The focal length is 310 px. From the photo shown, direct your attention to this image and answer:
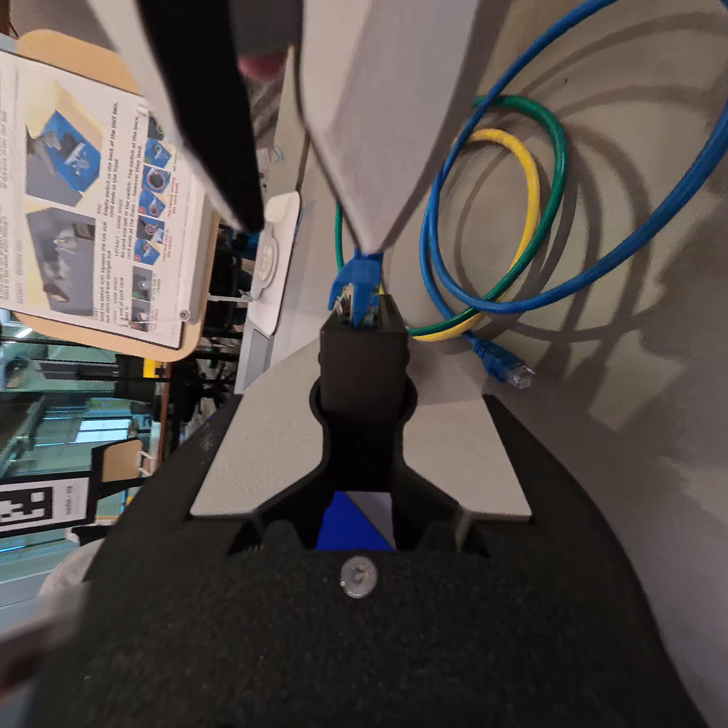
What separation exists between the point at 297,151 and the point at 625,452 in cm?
54.8

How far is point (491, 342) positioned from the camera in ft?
0.617

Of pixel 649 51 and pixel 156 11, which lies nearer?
pixel 156 11

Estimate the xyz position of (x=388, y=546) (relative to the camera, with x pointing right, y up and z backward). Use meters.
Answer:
(0.020, -0.147, -0.246)

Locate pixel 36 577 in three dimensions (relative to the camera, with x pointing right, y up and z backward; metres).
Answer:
(-4.763, -3.099, -4.438)

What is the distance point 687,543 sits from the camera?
121 mm

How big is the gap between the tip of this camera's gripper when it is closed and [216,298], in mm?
381

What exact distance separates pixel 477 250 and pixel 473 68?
0.188 metres

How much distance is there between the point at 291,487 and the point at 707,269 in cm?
17.6

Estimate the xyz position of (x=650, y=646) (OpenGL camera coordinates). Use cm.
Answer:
(4.2, -4.2, -4.5)

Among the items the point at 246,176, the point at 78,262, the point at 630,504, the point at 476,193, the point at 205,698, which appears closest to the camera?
the point at 205,698

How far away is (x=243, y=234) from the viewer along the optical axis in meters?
2.119

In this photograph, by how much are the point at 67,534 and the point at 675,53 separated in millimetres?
1659

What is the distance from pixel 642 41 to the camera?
0.474 feet

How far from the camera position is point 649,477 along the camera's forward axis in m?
0.132

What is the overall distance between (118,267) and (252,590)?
0.475 meters

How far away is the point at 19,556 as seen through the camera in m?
4.674

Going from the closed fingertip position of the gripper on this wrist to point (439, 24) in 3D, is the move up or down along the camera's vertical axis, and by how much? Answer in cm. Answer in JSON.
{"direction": "up", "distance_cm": 2.5}

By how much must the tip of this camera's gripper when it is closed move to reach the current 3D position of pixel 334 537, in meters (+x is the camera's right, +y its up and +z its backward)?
(-0.021, -0.139, -0.085)

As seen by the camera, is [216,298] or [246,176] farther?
[216,298]

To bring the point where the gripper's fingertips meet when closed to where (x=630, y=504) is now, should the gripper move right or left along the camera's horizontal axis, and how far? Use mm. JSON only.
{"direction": "right", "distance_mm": 120}

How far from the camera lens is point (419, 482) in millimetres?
68

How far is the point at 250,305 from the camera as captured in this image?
1.994 feet

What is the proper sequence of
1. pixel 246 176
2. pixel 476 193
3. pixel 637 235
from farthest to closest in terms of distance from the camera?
pixel 476 193
pixel 637 235
pixel 246 176

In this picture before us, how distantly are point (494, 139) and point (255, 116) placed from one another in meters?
4.087

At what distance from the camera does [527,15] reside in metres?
0.191

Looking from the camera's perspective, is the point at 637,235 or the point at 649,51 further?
the point at 649,51
